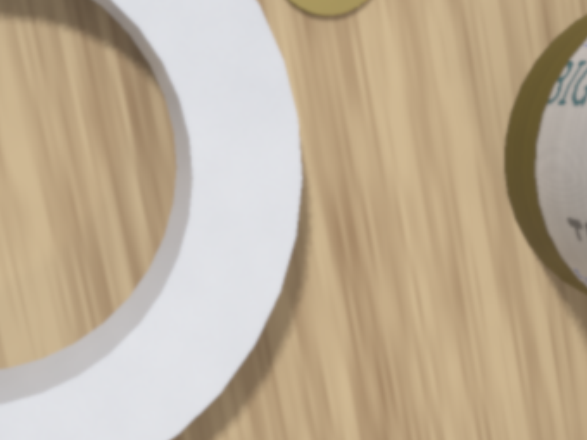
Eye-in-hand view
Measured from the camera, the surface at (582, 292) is 0.233 meters away.
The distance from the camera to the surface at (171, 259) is 0.198 meters.
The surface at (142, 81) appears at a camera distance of 0.212 meters.
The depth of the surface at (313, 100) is 0.219 meters.
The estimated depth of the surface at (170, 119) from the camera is 0.214 meters.
